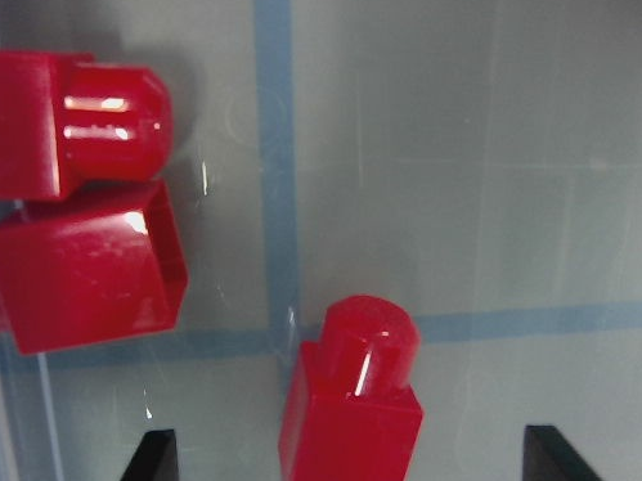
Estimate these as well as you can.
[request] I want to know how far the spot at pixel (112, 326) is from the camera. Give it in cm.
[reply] 13.5 centimeters
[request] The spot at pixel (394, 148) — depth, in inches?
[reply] 6.7 inches
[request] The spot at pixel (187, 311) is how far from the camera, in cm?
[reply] 17.8 centimeters
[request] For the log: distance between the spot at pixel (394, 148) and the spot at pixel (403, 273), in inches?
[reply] 1.5 inches
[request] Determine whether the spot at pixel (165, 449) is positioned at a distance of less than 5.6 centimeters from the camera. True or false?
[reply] False
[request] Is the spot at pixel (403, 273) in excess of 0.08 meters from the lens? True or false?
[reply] True
